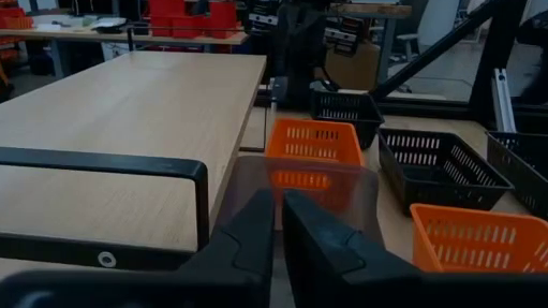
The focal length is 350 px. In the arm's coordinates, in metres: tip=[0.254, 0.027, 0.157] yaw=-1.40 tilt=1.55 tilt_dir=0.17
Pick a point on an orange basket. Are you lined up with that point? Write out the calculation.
Orange basket: pixel (469, 240)
Where the gripper would land if lowered vertically: (276, 289)
Gap right in the image ≈ 0.198 m
Gap up in the image ≈ 0.172 m
Image right, in the arm's axes = (cos(yaw), sin(yaw)) = (cos(-1.40), sin(-1.40)) = (0.170, -0.985)
Image up, in the arm's axes = (-sin(yaw), cos(yaw)) = (0.985, 0.170)
Move = gap right · image right + gap up · image up = 0.198 · (0.170, -0.985) + 0.172 · (0.985, 0.170) = (0.203, -0.166) m
Goal = tip + move = (0.254, 0.027) + (0.203, -0.166) = (0.457, -0.139) m
Distance to move = √(0.203² + (-0.166)²) = 0.262 m
Lined up (within 0.02 m)? 0.262 ≥ 0.02, so no
